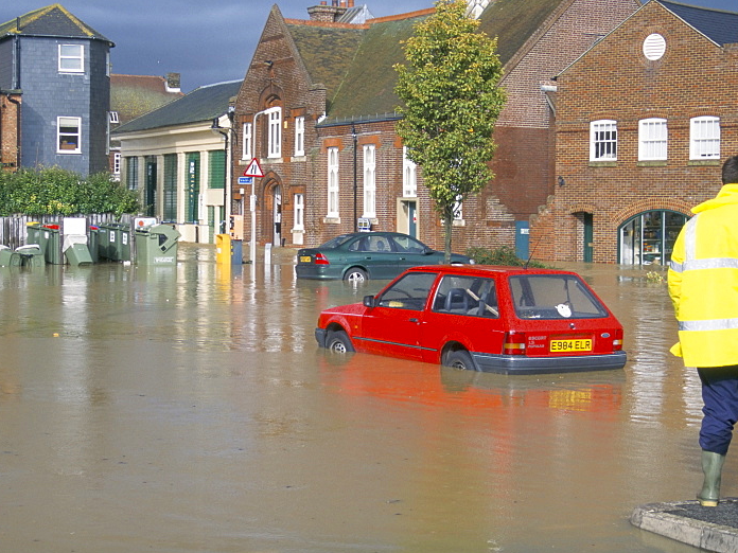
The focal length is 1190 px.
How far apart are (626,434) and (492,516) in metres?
3.00

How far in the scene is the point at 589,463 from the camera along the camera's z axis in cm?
858

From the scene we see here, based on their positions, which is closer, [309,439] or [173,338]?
[309,439]

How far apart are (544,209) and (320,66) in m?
15.4

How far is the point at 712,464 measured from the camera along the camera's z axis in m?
6.83

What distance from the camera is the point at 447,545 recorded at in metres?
6.47

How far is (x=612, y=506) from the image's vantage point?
7.29m

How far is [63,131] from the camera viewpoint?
52604 mm

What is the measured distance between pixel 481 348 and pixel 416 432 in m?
3.37

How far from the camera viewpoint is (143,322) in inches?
734

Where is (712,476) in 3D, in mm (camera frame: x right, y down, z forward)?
(1969, 1148, 6817)

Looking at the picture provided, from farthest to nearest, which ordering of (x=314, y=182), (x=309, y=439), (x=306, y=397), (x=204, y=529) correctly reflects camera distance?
(x=314, y=182) → (x=306, y=397) → (x=309, y=439) → (x=204, y=529)

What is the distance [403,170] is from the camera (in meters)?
45.3

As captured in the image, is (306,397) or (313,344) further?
(313,344)

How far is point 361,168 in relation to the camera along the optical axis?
157ft

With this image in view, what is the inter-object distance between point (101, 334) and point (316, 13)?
47.1 m

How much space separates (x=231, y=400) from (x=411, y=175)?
34.1 metres

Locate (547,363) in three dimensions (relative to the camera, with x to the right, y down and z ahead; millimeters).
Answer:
(1922, 941, 12762)

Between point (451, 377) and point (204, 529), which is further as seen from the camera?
point (451, 377)

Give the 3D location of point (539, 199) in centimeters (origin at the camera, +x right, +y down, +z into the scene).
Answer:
(603, -272, 4203)

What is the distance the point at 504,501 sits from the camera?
7.43m

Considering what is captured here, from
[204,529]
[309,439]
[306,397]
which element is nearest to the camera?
[204,529]

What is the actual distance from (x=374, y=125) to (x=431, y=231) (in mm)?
5397
